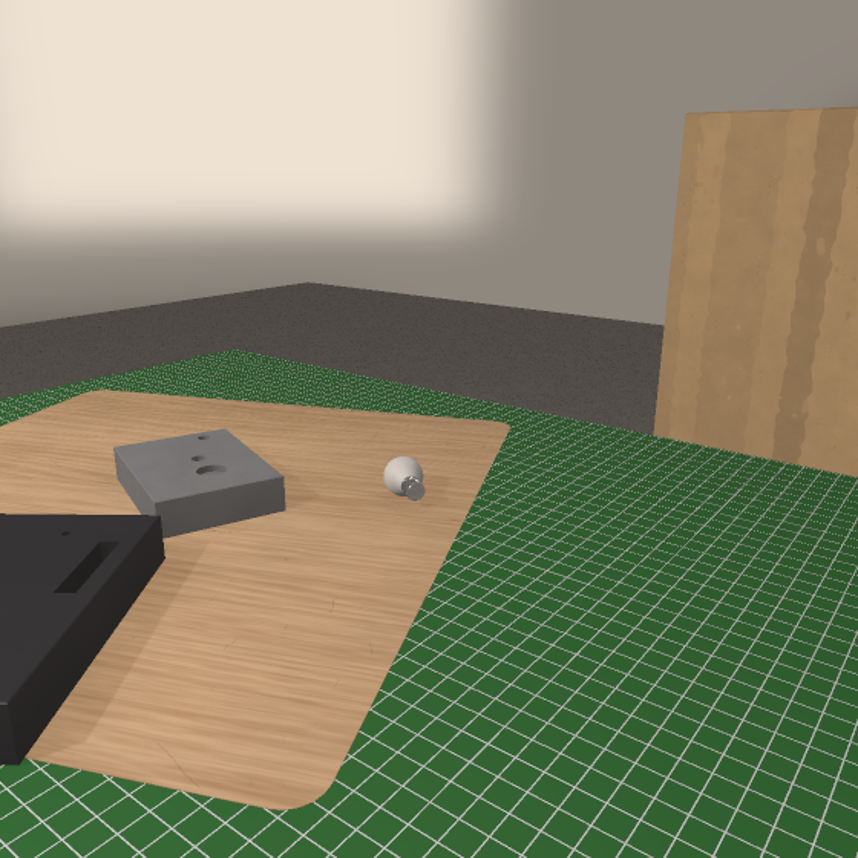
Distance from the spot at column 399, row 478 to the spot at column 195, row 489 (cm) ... 12.0 cm
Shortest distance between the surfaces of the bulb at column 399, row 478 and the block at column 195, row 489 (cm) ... 6.2 cm
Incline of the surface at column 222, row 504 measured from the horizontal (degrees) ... 90 degrees
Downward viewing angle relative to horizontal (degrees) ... 18 degrees
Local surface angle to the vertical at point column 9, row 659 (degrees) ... 90 degrees
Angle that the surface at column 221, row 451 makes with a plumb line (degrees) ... 90 degrees
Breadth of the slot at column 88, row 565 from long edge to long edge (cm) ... 1.0 cm
